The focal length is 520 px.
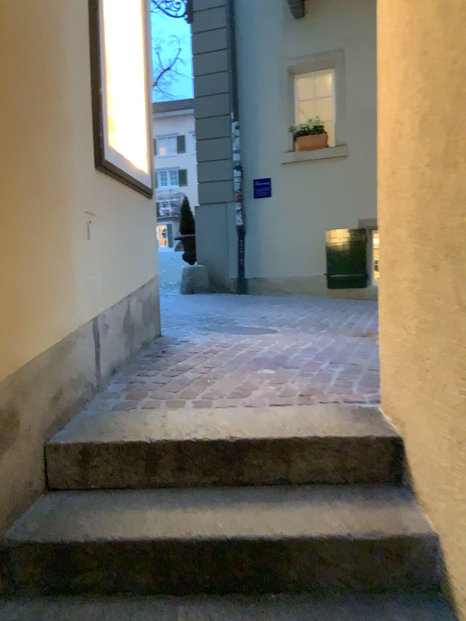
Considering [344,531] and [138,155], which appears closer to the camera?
[344,531]

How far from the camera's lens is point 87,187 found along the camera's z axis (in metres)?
2.36

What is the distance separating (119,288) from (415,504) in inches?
74.1

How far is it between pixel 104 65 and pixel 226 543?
2.29 meters

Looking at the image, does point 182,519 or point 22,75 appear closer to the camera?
point 182,519

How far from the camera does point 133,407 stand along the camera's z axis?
217cm

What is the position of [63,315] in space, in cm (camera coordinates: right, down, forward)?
(-67, 5, 205)

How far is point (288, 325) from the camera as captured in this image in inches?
171

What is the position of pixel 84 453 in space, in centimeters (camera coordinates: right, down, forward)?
(-53, 54, 184)

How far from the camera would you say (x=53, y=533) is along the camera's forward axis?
1534 millimetres

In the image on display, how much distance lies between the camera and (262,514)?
5.17ft

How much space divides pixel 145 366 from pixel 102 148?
3.80ft

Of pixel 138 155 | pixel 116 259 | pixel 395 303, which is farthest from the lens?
pixel 138 155

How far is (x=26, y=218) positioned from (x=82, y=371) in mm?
762

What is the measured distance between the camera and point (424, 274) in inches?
57.1

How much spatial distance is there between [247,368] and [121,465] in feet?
3.39

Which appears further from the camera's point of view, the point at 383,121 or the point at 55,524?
the point at 383,121

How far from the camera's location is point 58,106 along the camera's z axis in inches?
79.7

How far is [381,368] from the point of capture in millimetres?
1968

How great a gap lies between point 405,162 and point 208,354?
180 centimetres

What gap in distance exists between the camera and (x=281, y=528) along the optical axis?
1.50m

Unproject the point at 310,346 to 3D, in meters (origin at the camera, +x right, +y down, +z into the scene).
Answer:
(0.50, 0.28, 3.28)

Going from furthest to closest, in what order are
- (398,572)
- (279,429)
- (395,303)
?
1. (279,429)
2. (395,303)
3. (398,572)
